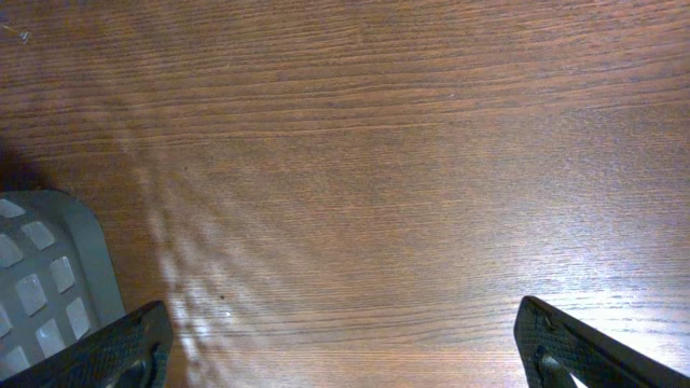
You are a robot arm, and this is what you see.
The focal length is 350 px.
[request] For alignment with the grey basket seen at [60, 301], what lateral step should the arm take in inches?
[reply] left: 7.2 in
[request] What's the along-axis gap between the gripper tips and the grey basket in inches?
[reply] approx. 3.8 in
